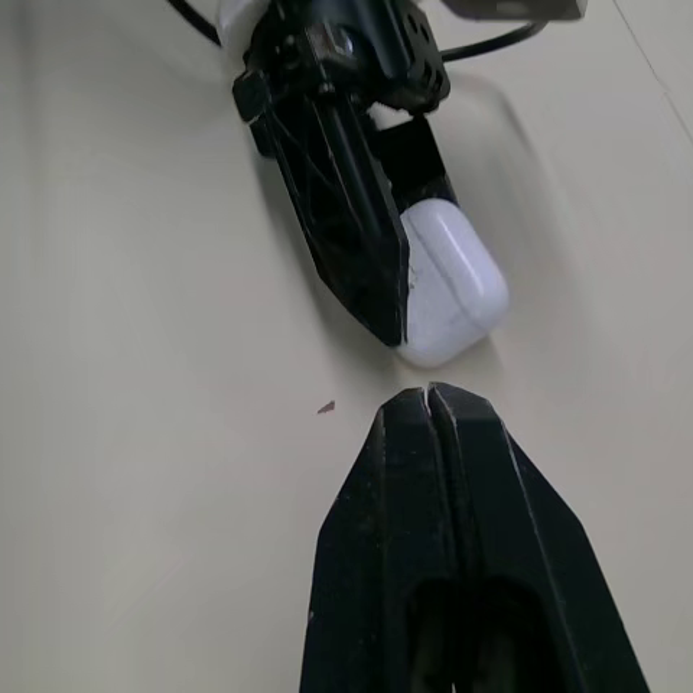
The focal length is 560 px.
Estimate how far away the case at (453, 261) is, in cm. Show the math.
Physical size ≈ 5.2 cm
Opposite edges: (452, 357), (455, 206)
Size in pixels = √((455 − 452)² + (357 − 206)²) = 151 px
Depth = focal length × physical size / size in pixels = 560 × 5.2 / 151 = 19.3 cm
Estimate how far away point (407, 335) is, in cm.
18.6
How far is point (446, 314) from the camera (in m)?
0.184
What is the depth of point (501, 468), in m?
0.070
